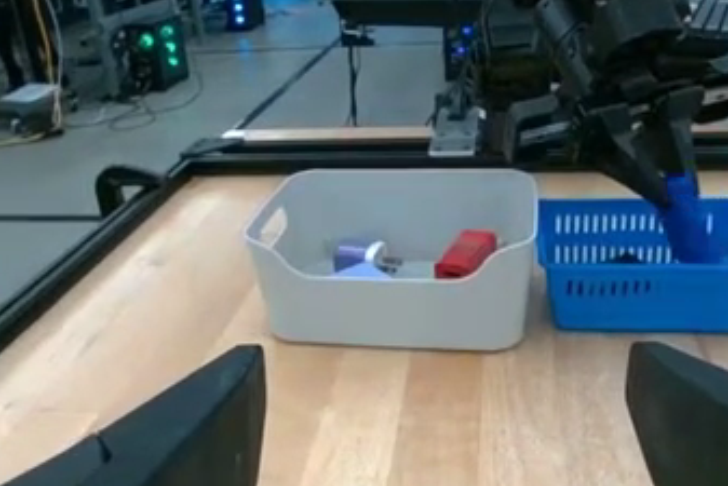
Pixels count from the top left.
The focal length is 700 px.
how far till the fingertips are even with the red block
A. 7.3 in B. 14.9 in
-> B
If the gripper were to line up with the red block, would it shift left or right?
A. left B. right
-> B
